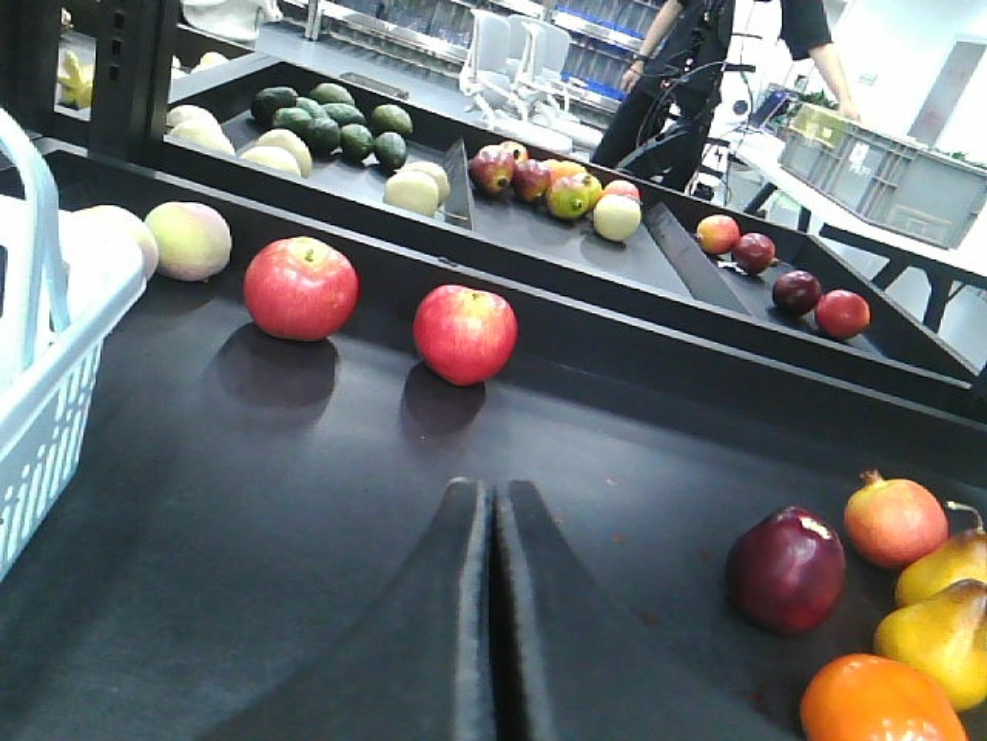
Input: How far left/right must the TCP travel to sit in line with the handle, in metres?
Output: 0.168 meters to the left, approximately.
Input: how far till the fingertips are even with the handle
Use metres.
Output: 0.181 meters forward.
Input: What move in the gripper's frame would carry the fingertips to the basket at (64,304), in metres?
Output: The gripper should go 0.181 meters to the left, 0.031 meters down and 0.215 meters forward.
